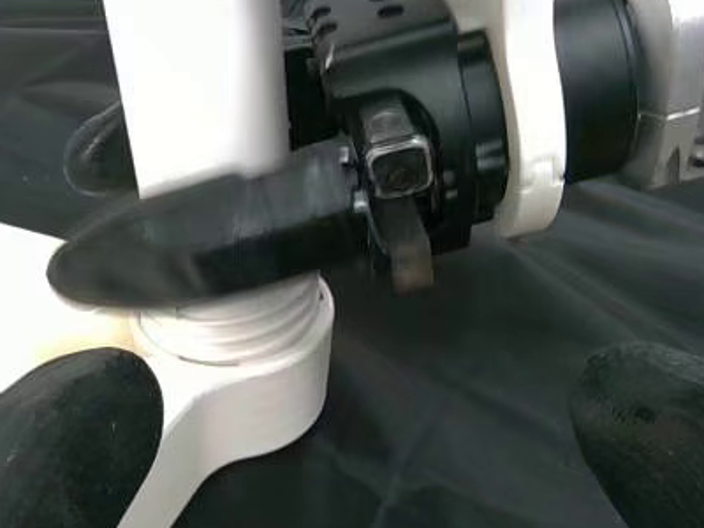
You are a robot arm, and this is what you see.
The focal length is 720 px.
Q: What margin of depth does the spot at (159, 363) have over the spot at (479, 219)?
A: ~3cm
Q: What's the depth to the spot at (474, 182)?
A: ~14cm
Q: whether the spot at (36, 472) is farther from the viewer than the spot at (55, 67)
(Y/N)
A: N
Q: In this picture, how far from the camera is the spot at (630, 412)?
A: ~9cm
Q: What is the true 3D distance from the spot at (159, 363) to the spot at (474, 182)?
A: ~9cm
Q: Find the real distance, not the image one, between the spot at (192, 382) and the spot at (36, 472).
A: ~11cm
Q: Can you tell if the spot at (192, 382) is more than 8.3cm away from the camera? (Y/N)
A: Y
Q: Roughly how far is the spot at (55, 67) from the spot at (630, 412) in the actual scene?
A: ~38cm
